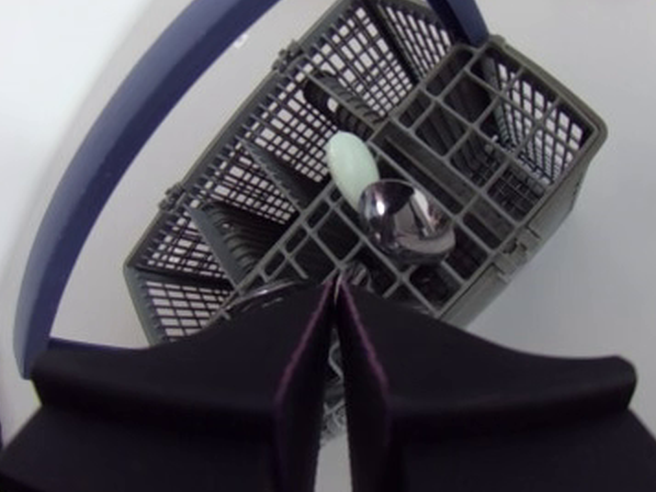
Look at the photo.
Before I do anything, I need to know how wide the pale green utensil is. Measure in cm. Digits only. 1.7
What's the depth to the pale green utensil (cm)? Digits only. 12.0
